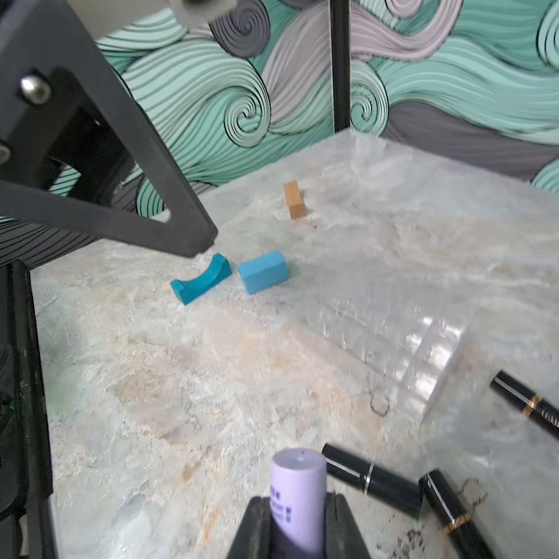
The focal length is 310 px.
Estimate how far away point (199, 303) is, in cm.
35.6
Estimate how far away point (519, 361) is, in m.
0.270
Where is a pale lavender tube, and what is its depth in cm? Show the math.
Location: (299, 464)
Edges: (270, 502), (324, 503)
Size in the image = sqrt((324 - 270)^2 + (503 - 502)^2) = 54 px
Actual size ≈ 1.4 cm
Distance = focal length * actual size / size in the image = 310 * 1.4 / 54 = 8.0 cm
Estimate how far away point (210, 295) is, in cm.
36.1
